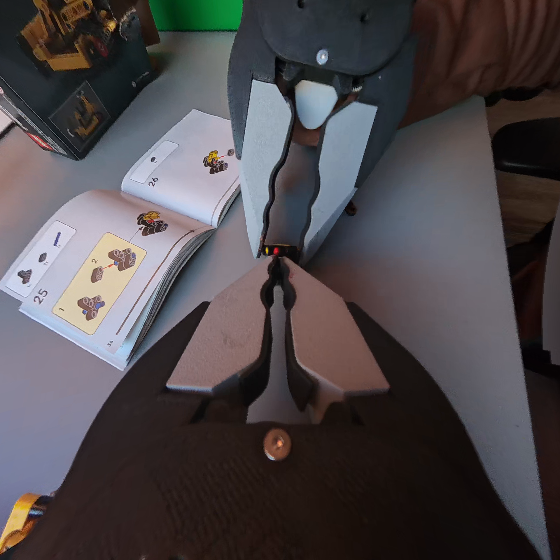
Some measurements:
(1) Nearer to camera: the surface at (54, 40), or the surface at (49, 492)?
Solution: The surface at (49, 492).
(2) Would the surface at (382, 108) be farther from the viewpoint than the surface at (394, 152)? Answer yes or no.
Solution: No.
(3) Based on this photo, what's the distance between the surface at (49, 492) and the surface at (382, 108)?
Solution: 0.280m.
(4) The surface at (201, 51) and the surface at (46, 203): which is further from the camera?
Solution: The surface at (201, 51).
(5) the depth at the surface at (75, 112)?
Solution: 0.213m.
